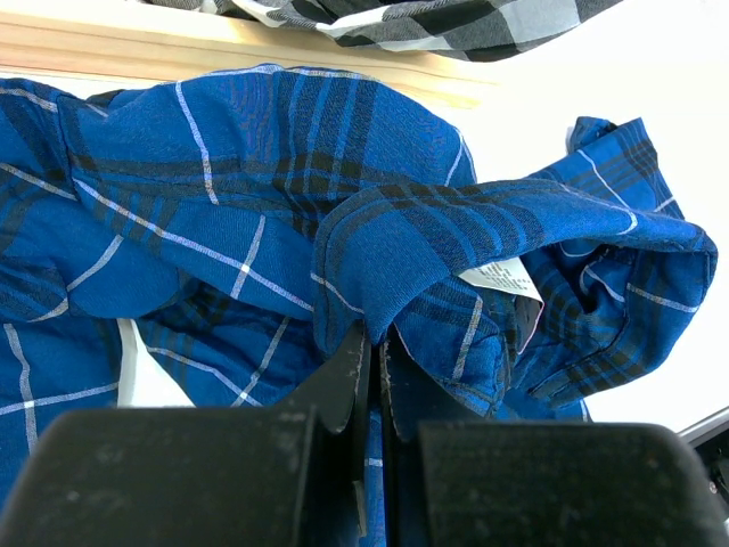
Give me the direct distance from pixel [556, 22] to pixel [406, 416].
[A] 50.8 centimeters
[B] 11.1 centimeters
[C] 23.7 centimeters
C
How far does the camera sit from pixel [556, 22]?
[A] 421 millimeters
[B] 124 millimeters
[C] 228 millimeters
C
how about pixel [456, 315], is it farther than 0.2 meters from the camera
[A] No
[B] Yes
A
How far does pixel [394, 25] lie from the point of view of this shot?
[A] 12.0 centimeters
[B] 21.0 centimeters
B
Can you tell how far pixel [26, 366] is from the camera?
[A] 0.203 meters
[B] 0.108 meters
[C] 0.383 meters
A
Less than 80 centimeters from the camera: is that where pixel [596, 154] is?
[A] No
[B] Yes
B
